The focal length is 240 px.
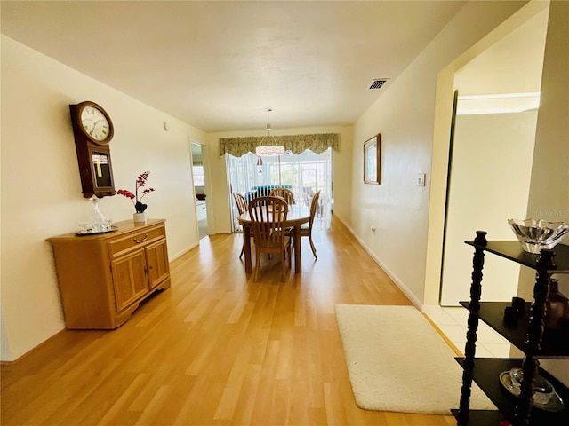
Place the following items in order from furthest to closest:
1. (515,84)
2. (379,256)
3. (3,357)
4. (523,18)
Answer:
(379,256) > (515,84) > (3,357) > (523,18)

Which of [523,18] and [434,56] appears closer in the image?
[523,18]

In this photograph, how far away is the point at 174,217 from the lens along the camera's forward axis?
3.97 m

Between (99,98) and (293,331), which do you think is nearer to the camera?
(293,331)

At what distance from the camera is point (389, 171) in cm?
297

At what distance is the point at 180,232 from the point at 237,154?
2.20 metres

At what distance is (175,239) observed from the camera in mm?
3975

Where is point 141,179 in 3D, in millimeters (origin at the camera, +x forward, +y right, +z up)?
(2768, -1668, 390)

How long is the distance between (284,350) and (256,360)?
8.5 inches

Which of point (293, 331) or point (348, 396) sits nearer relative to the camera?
point (348, 396)

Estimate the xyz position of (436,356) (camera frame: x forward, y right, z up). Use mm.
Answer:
(1648, 1062, -1000)

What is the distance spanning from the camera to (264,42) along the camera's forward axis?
6.12 ft

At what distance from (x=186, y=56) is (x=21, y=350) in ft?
8.63

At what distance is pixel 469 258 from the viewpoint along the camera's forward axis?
7.22 ft

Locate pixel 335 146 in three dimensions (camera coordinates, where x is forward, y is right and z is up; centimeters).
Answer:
(527, 114, 147)

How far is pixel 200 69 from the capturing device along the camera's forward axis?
2305 mm

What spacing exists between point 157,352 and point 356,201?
4143 millimetres

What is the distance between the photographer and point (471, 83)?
2240 mm

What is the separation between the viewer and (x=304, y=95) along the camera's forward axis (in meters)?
3.17

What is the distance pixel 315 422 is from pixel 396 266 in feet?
6.50

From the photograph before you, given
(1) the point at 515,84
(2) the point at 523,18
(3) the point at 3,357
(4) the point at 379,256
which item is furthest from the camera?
(4) the point at 379,256

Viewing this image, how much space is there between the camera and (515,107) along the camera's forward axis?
243 cm

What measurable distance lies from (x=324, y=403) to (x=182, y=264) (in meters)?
2.99
